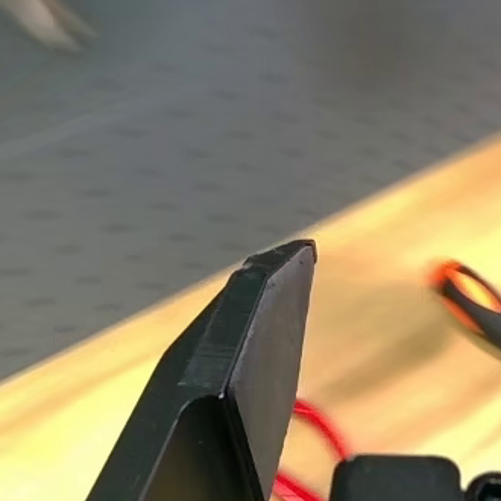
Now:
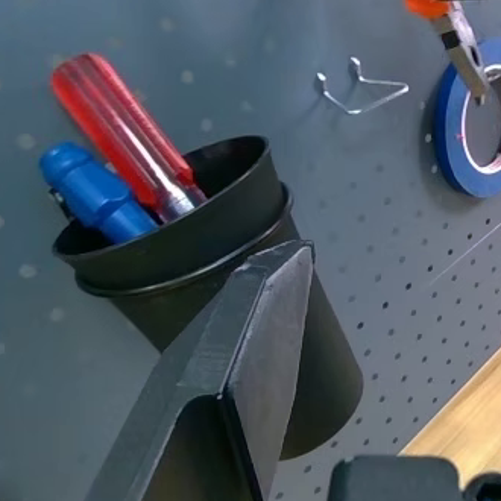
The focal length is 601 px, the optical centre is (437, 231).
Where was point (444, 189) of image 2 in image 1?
out of view
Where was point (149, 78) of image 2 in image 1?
out of view
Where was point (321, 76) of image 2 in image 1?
out of view
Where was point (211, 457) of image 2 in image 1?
on the gripper
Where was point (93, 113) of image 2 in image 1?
out of view
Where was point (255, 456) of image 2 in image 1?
on the gripper
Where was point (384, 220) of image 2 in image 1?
out of view
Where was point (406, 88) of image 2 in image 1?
out of view
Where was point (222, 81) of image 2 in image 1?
out of view
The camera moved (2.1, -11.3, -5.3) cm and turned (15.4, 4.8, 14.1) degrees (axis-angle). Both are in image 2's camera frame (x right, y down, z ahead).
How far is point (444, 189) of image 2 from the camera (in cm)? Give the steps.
In image 1: out of view, so can't triangulate
Depth by eye ≈ 44.5 cm
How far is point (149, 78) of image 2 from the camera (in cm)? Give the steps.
In image 1: out of view, so can't triangulate
Depth by eye ≈ 27.1 cm
